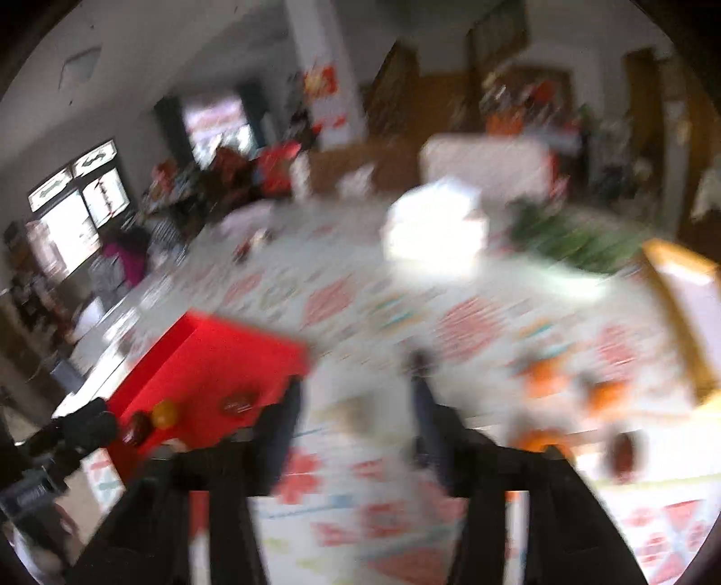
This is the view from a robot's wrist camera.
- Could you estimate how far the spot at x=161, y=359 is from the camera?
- Around 324 mm.
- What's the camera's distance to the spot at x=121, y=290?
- Around 852 mm.
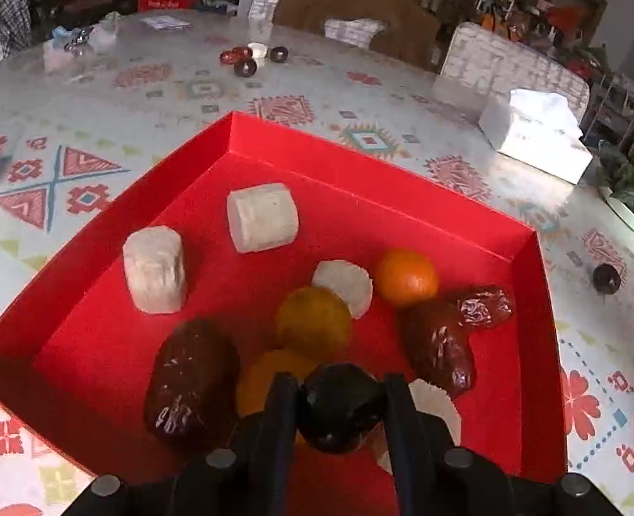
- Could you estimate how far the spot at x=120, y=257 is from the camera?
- Around 186 mm.
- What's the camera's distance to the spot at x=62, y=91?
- Around 331 mm.
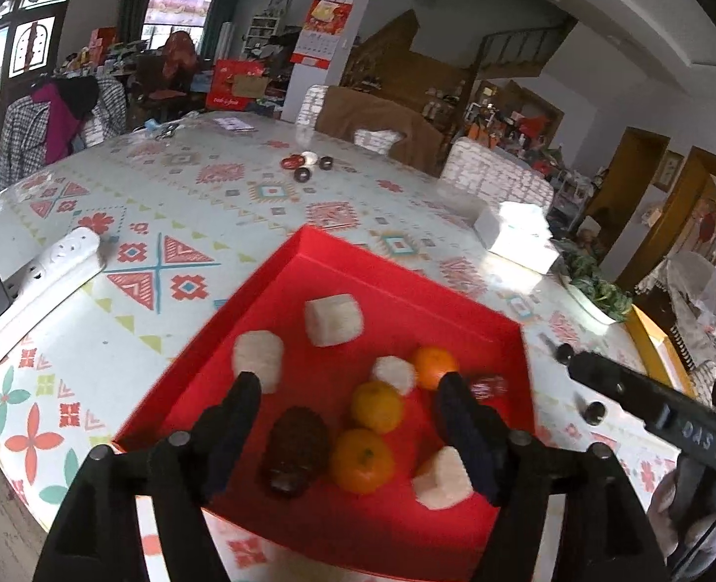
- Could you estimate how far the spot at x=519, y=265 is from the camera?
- Around 472 mm.
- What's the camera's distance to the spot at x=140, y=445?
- Around 113 mm.
